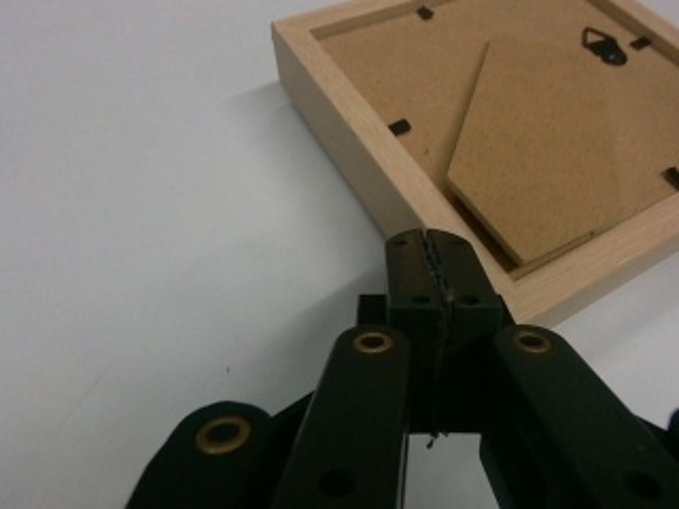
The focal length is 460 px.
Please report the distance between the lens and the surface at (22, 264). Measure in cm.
14.5
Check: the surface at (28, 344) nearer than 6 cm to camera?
Nope.
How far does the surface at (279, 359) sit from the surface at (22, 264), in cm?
8.4
